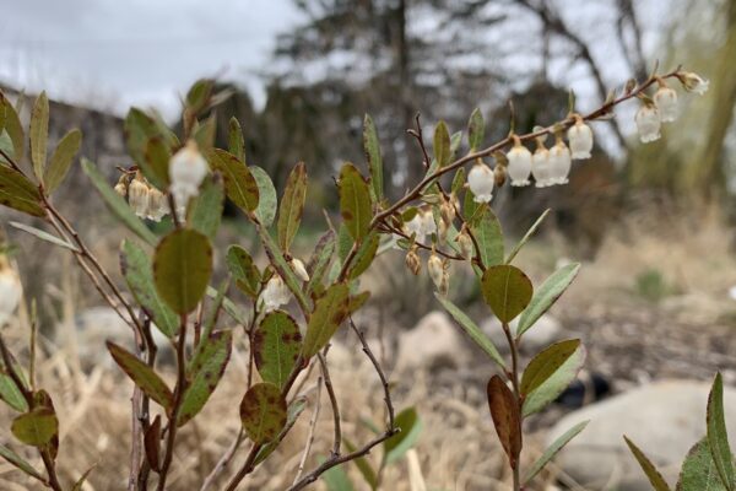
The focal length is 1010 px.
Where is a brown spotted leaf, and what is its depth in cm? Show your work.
Pixel: (276, 346)
Edges: (274, 384), (280, 311)
Size in the image = sqrt((280 - 274)**2 + (384 - 311)**2) = 73 px
Real size ~ 1.5 cm
Depth = focal length * real size / size in the image = 1010 * 1.5 / 73 = 20.8 cm
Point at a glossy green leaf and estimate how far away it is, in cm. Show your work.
Pixel: (146, 287)
Edges: (123, 242), (172, 336)
Size in the image = sqrt((172 - 123)**2 + (336 - 242)**2) = 106 px
Real size ~ 1.9 cm
Depth = focal length * real size / size in the image = 1010 * 1.9 / 106 = 18.1 cm
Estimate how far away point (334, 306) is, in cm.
18.2
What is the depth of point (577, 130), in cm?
21.5
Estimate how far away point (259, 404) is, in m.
0.19
